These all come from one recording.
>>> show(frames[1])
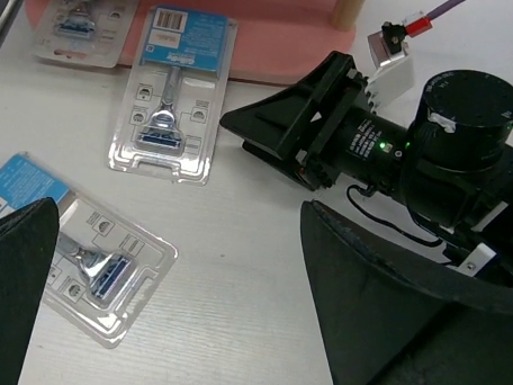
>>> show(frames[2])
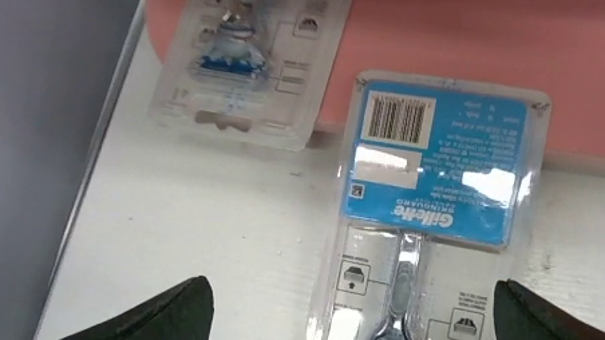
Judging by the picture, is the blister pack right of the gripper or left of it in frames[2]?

Right

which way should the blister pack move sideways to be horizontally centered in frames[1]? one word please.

Right

